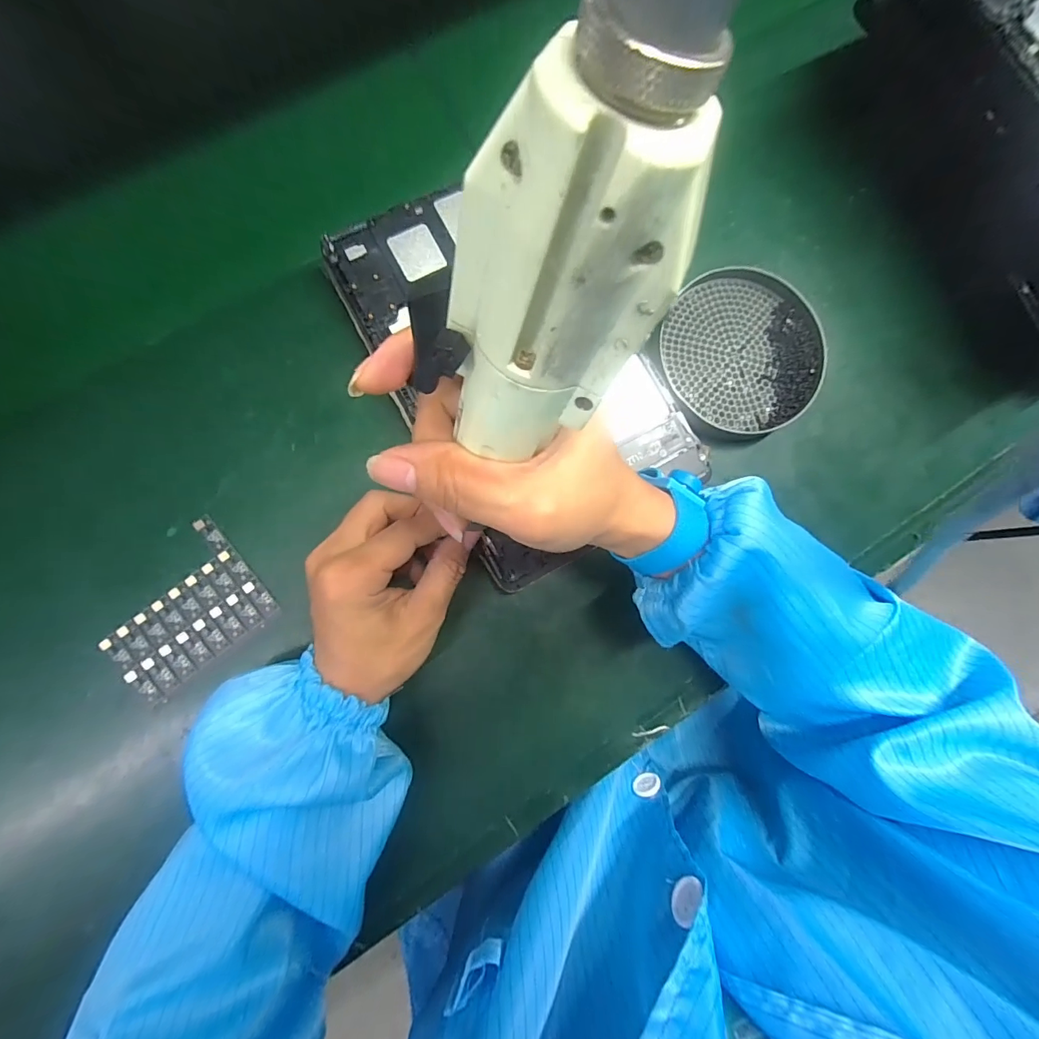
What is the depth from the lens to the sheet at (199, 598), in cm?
26.8
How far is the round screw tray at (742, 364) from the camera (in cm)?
30.1
